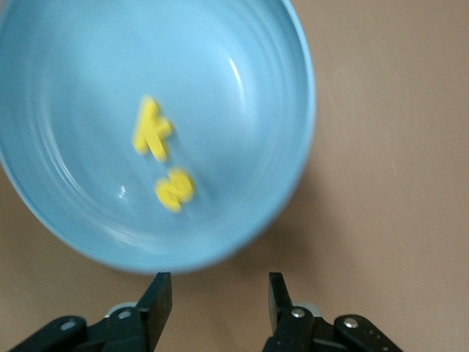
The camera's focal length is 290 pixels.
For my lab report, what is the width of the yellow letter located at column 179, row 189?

0.026 m

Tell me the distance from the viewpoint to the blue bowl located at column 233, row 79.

0.171 m

